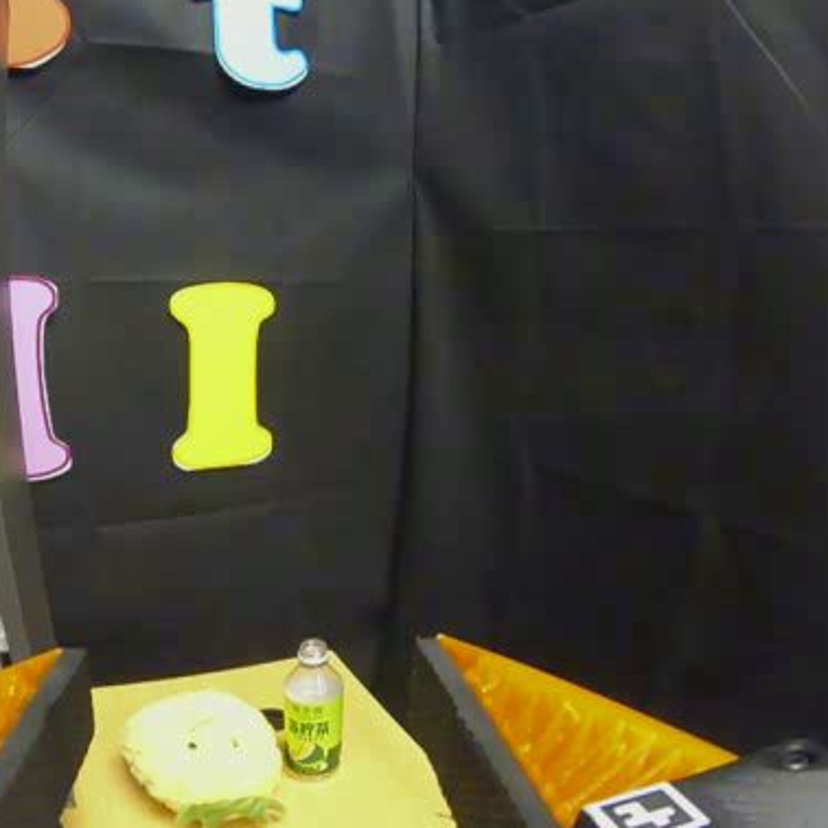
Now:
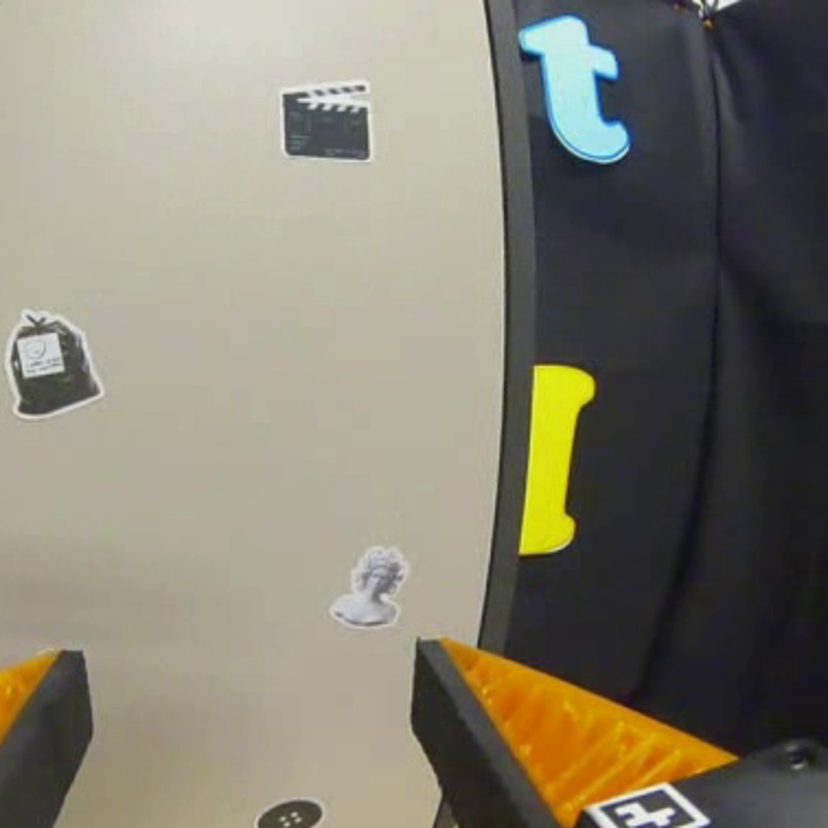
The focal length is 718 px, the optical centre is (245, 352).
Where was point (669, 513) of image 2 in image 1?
[377, 423]
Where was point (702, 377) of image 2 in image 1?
[398, 291]
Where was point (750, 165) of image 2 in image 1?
[445, 84]
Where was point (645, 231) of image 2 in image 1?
[333, 151]
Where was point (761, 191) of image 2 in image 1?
[454, 108]
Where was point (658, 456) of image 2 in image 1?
[355, 368]
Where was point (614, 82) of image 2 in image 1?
[297, 13]
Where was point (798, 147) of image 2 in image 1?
[492, 63]
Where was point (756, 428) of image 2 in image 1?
[459, 337]
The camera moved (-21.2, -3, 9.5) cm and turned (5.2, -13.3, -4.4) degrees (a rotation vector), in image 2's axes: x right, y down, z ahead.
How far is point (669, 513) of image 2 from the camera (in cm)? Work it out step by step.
Match in image 1: (377, 423)
Lens distortion: too large to triangulate
Estimated depth ≈ 98.5 cm
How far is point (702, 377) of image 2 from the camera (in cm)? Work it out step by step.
Match in image 1: (398, 291)
Lens distortion: too large to triangulate
Estimated depth ≈ 99.0 cm
